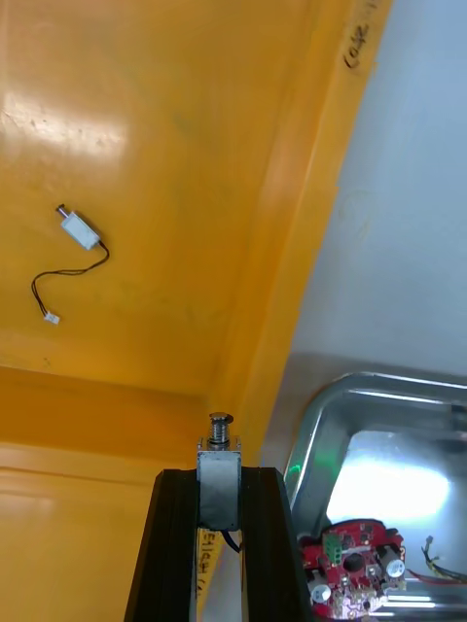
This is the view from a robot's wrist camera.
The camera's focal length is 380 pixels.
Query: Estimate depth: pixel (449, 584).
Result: About 34.4 cm
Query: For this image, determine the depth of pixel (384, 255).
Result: About 25.1 cm
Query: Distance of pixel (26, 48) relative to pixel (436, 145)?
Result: About 24.0 cm
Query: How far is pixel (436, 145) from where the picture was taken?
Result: About 23.4 cm
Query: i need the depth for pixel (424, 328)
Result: About 26.9 cm
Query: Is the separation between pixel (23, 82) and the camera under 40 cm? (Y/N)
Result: Y
